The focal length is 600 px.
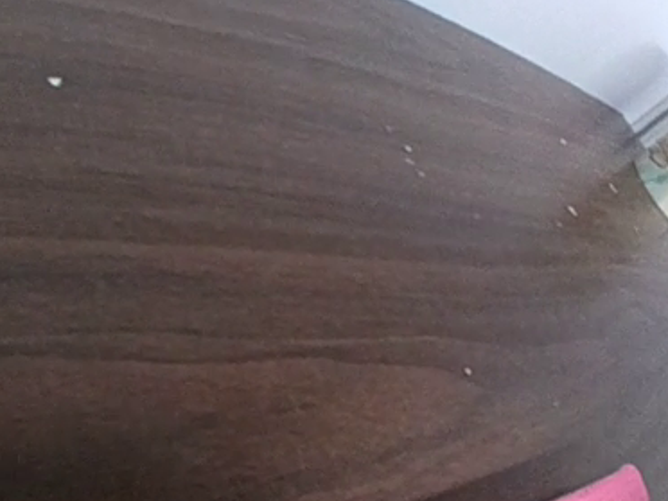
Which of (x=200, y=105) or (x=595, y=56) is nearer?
(x=200, y=105)

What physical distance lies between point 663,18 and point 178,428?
0.56 metres

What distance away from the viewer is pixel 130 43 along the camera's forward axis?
18.4cm

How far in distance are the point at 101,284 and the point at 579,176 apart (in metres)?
0.33

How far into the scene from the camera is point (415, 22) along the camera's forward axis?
1.157ft

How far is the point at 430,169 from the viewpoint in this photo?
9.88 inches

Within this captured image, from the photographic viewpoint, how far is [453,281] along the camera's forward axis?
214 mm

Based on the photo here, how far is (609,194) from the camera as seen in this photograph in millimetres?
405

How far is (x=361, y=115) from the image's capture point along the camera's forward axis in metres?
0.24

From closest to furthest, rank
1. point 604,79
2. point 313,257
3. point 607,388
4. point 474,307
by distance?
point 313,257
point 474,307
point 607,388
point 604,79

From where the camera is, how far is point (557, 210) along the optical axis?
0.32 m

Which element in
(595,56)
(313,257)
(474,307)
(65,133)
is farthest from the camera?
(595,56)

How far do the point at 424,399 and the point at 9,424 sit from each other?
114mm

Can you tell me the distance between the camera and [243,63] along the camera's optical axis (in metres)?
0.21

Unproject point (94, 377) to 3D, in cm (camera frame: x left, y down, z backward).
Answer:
(5.0, 2.6, -11.6)

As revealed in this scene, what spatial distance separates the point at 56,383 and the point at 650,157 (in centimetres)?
53.0

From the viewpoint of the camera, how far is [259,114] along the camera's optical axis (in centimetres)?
20.1

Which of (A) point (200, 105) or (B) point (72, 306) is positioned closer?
(B) point (72, 306)

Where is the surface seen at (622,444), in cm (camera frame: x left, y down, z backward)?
(-12.5, 7.9, -22.9)

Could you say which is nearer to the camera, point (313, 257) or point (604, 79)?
point (313, 257)

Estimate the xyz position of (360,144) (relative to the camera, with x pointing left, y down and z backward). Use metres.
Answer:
(-0.010, -0.040, -0.228)

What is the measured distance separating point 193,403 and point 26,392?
0.04m

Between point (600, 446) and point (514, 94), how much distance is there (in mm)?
250
